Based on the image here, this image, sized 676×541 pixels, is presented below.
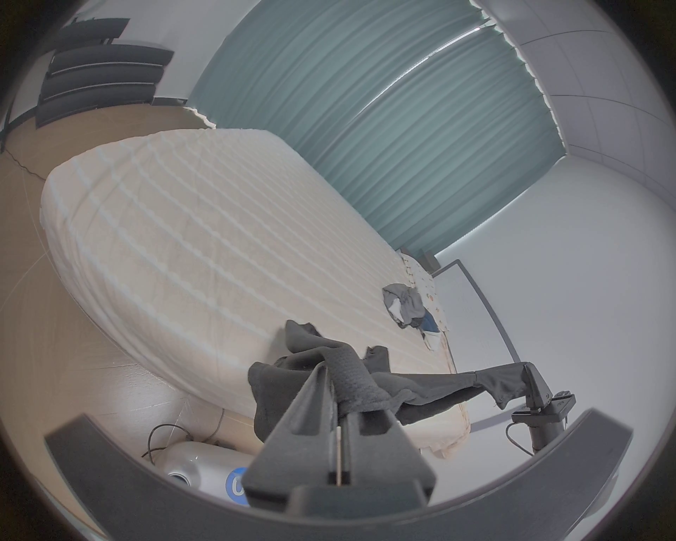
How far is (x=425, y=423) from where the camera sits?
0.529m

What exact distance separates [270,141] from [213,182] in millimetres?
794

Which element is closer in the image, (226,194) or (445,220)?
(226,194)

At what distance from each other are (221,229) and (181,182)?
190 millimetres

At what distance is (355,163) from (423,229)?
3.287ft

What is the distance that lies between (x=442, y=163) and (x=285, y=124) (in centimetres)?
152.5

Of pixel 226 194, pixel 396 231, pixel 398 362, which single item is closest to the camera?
pixel 226 194

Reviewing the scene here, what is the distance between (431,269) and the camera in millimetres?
1845

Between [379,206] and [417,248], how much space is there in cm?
69.8

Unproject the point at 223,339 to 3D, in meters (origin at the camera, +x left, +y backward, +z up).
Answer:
(0.203, -0.282, -0.124)

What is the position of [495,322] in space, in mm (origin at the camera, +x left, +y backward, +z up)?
(-1138, -1024, -376)

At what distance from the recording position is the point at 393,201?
5.664 ft

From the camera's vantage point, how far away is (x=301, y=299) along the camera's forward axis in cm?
47.9

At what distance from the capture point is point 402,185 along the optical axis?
161.7 centimetres

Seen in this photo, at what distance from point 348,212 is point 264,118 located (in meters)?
1.289

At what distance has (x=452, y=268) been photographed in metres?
1.644

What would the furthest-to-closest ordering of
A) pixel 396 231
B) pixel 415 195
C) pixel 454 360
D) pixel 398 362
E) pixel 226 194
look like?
pixel 396 231, pixel 415 195, pixel 454 360, pixel 398 362, pixel 226 194

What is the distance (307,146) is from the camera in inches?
59.01

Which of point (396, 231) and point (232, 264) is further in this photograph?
point (396, 231)

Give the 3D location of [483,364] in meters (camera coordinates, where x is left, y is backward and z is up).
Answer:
(-0.968, -0.915, -0.625)

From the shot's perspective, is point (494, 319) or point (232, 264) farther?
point (494, 319)

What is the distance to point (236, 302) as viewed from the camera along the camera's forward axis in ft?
1.118

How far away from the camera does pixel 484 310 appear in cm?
114.6
